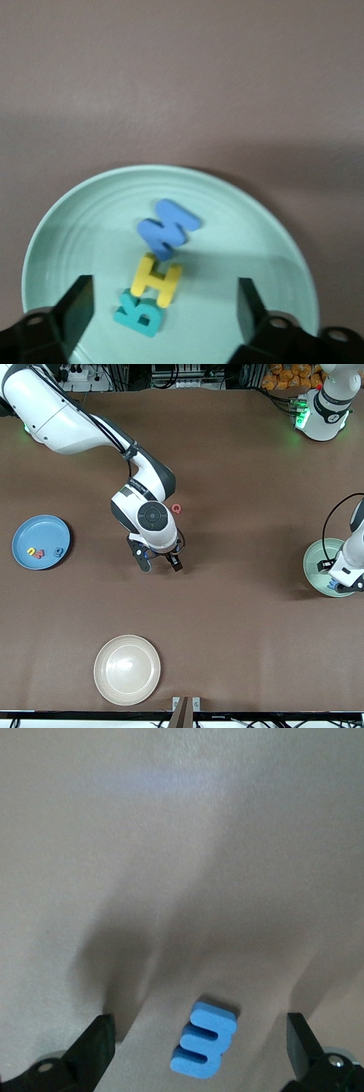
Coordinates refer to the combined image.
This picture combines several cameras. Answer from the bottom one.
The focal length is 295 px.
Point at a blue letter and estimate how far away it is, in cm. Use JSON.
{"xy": [205, 1040], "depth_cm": 14.5}
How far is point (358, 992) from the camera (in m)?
0.16
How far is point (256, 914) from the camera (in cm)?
14.3
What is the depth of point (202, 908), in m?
0.14
